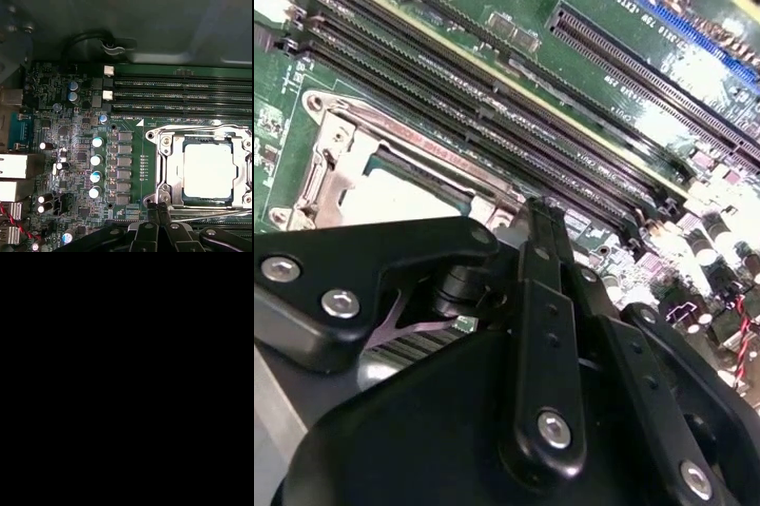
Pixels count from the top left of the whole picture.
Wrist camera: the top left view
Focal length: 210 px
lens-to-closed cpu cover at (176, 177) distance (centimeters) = 16.8
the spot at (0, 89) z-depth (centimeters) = 16.3
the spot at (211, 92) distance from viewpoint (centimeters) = 17.7
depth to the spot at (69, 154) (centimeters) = 18.1
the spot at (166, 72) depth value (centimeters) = 18.3
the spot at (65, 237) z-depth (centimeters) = 16.7
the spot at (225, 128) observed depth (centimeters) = 17.2
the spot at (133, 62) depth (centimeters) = 18.6
